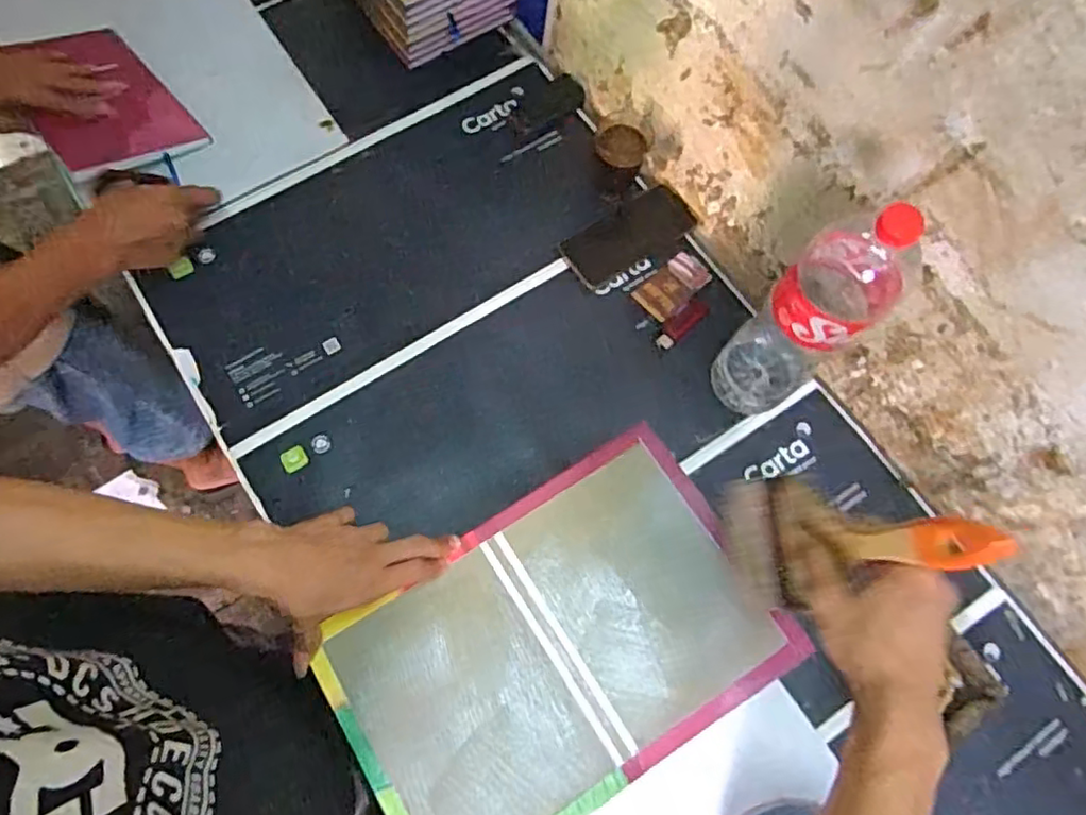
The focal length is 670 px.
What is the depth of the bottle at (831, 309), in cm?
64.0
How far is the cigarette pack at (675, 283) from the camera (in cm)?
81.6
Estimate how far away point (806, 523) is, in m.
0.446
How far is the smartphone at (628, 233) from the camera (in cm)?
84.8
